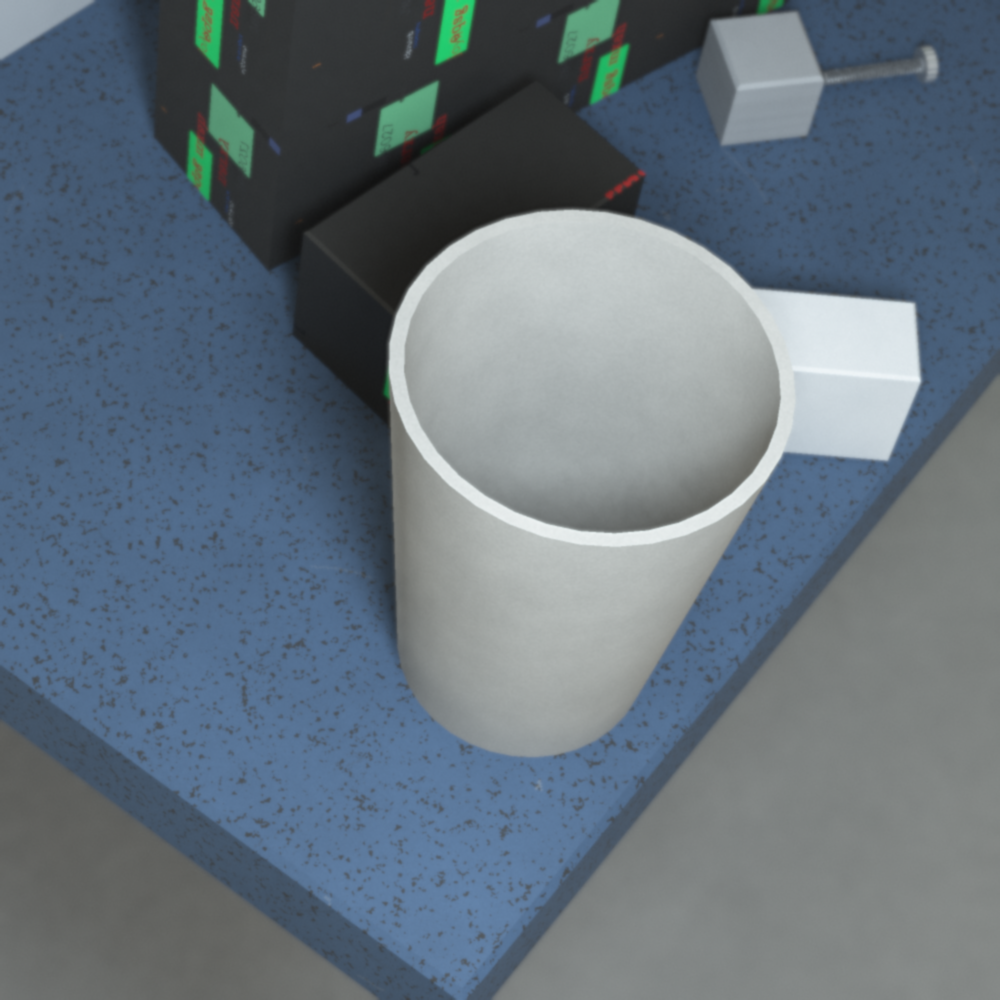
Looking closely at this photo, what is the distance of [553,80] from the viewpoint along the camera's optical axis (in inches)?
30.07

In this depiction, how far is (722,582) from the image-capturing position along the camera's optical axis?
2.336ft

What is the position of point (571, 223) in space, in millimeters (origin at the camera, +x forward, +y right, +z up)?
(626, 15, 57)

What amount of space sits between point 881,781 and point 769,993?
13.2cm

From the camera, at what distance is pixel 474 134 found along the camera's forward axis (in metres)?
0.72

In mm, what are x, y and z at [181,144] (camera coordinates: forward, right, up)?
(750, -79, 88)

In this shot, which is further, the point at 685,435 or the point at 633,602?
the point at 685,435

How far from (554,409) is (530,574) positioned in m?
0.08

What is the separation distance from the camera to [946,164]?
79.1 cm

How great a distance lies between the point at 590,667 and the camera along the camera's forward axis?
0.64 metres

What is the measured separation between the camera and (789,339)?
27.93 inches

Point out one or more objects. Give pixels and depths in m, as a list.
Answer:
- cube (759, 78): 0.768 m
- cup (573, 432): 0.676 m

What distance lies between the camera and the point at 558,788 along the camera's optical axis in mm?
677

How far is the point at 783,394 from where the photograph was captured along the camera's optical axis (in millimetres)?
608

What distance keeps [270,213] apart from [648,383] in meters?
0.12

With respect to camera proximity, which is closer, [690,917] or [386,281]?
[386,281]
